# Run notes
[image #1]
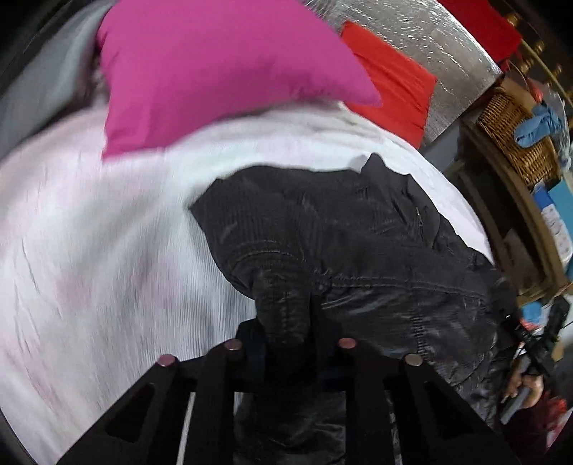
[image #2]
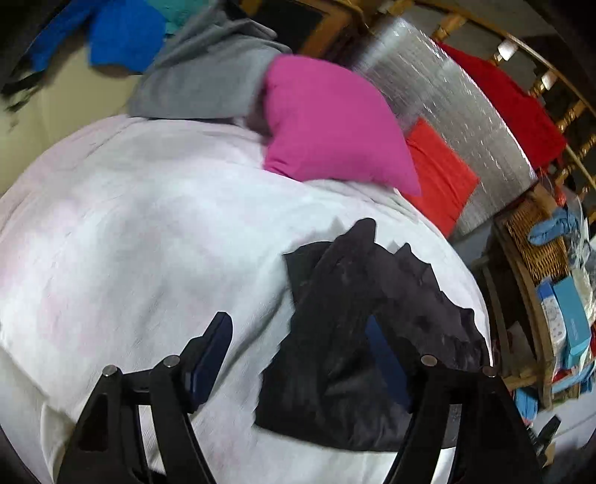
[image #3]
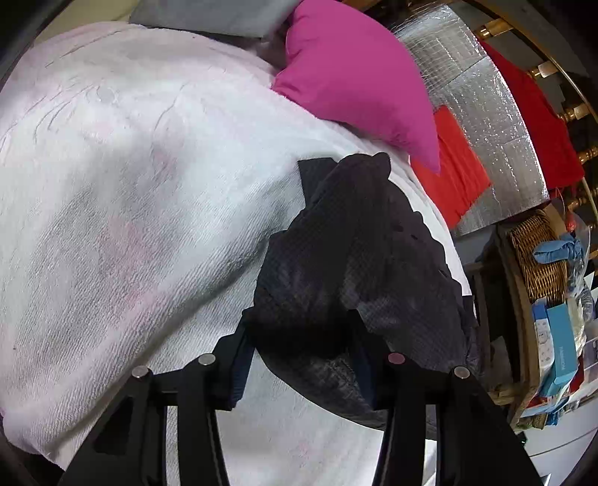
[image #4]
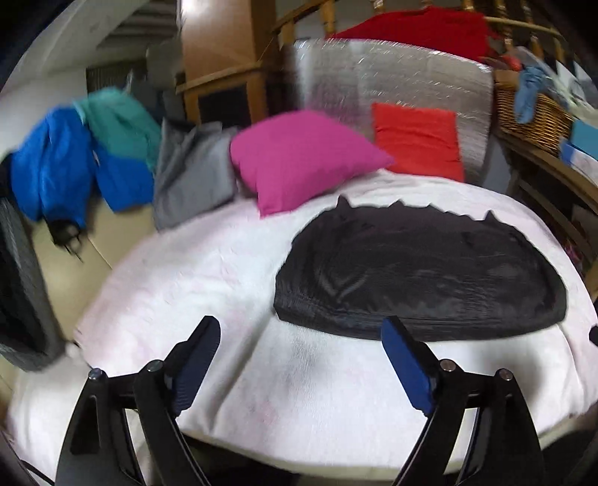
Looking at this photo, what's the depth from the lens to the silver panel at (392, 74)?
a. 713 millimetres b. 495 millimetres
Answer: a.
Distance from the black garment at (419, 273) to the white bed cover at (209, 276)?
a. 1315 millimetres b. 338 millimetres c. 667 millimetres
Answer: b.
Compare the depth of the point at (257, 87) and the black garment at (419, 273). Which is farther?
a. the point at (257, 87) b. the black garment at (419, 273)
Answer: a.
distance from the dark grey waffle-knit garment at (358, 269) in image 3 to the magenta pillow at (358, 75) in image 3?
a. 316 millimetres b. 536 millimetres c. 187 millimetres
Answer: a.
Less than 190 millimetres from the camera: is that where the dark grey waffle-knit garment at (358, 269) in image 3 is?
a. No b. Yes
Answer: b.
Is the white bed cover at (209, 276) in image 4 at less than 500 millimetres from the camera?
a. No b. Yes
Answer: b.
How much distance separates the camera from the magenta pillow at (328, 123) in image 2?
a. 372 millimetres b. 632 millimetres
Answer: a.
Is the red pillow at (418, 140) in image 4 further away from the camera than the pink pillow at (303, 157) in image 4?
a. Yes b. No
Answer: a.
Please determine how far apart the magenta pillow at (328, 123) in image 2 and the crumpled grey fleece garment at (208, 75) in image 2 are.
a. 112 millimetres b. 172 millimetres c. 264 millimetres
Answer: c.
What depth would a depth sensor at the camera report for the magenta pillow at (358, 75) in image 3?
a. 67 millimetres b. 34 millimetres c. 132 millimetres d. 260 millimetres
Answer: d.
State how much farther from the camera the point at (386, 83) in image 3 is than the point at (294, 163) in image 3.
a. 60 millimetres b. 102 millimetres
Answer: a.
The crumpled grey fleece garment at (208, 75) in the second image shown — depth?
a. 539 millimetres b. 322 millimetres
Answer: b.
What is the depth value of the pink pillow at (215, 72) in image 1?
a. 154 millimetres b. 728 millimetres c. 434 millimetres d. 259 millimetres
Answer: a.
